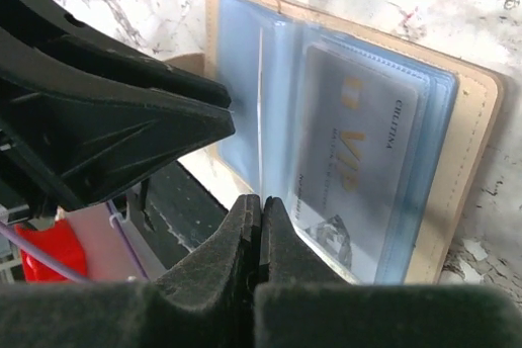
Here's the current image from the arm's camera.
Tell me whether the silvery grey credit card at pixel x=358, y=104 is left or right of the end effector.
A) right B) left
A
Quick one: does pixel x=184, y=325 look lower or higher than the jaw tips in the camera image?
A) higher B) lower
B
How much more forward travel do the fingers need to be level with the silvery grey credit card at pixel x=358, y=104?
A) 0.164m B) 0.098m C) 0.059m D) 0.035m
D
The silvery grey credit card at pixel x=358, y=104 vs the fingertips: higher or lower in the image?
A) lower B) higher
B
